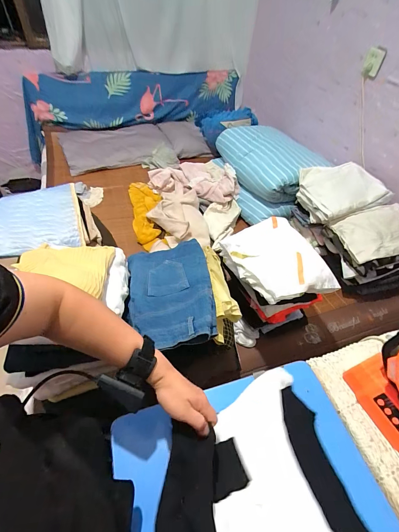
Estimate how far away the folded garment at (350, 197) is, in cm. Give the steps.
Endpoints: (296, 200), (383, 183)
Actual size ≈ 38.1 cm
Size in pixels = √((383 − 296)² + (200 − 183)²) = 89 px
Focal length ≈ 260 px
Depth = focal length × actual size / size in pixels = 260 × 38.1 / 89 = 111.3 cm
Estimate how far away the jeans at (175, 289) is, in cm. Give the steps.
Endpoints: (170, 248), (170, 349)
Actual size ≈ 23.9 cm
Size in pixels = 349 − 248 = 101 px
Depth = focal length × actual size / size in pixels = 260 × 23.9 / 101 = 61.5 cm
